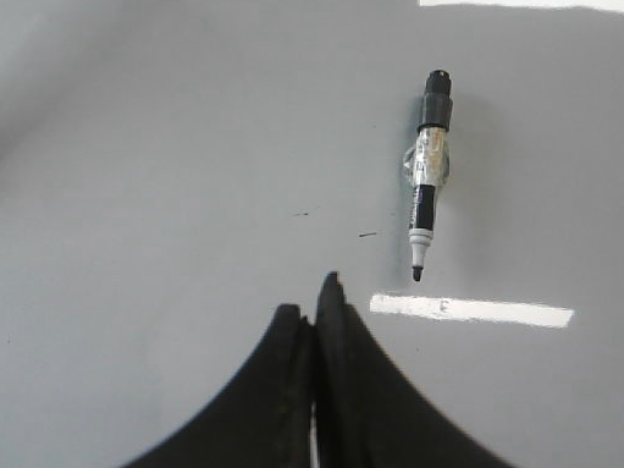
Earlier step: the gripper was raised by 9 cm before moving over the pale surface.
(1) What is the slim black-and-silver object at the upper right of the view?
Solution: A marker pen
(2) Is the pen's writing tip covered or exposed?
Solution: The pen's writing tip is exposed.
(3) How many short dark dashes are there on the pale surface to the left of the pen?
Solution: Two
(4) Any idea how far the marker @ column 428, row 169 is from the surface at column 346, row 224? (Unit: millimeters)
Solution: Approx. 63 mm.
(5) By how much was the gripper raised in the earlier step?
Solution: The gripper was raised by 9 cm.
